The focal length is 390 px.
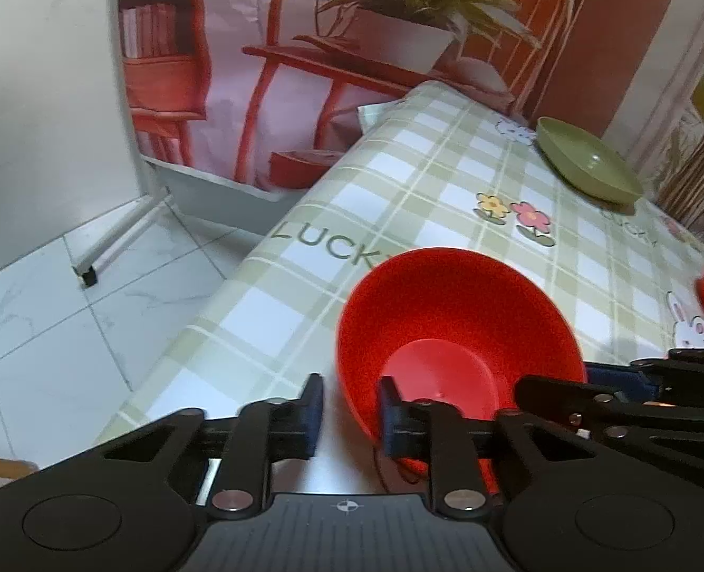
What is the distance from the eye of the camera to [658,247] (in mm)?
359

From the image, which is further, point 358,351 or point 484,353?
point 484,353

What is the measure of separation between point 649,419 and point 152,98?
31.50 inches

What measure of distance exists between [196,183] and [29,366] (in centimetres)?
54.2

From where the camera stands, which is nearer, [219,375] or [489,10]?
[219,375]

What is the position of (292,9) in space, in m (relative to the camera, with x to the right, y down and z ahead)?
(-0.086, -0.406, 0.469)

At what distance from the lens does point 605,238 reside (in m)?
0.33

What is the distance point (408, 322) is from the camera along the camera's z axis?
0.20 metres

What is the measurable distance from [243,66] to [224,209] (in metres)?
0.28

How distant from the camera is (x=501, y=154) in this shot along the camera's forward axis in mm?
381

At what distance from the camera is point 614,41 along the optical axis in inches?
14.11

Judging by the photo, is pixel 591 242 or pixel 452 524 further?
pixel 591 242

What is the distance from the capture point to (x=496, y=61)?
1.524 ft

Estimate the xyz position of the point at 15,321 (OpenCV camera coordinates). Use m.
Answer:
(-0.786, 0.082, 0.663)

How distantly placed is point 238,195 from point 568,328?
2.069 ft

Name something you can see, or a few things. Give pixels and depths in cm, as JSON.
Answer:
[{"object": "red bowl", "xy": [461, 323], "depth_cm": 19.9}]

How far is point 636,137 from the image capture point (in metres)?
0.45

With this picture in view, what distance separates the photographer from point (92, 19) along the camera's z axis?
487 millimetres
